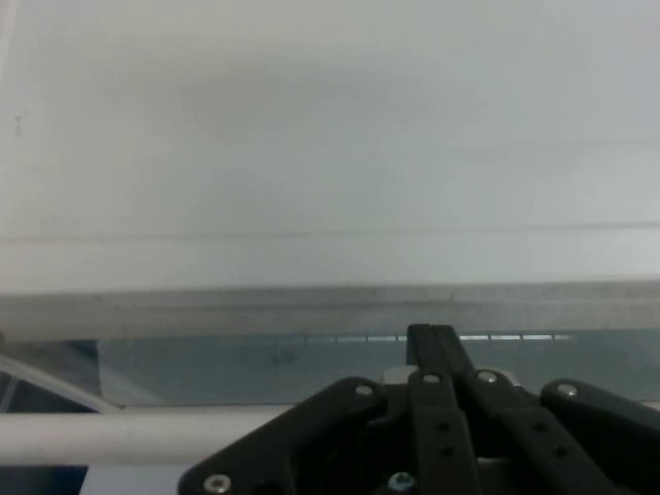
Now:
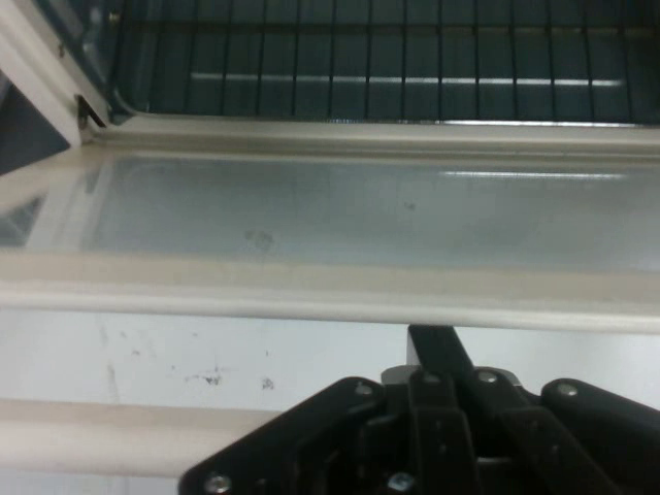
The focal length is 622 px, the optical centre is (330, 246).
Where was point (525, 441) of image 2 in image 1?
on the gripper
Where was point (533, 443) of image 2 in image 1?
on the gripper
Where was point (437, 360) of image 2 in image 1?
on the gripper
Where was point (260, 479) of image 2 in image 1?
on the gripper
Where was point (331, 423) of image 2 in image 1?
on the gripper
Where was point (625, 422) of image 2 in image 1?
on the gripper
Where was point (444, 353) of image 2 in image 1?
on the gripper
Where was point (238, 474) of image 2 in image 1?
on the gripper
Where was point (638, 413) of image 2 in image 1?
on the gripper
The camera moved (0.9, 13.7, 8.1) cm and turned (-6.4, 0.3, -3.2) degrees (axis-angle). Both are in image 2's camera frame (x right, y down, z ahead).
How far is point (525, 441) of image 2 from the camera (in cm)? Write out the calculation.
Match in image 1: it moves with the camera, so can't triangulate
Estimated depth ≈ 10.6 cm
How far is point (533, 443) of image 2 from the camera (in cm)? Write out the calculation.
Match in image 1: it moves with the camera, so can't triangulate
Estimated depth ≈ 10.6 cm
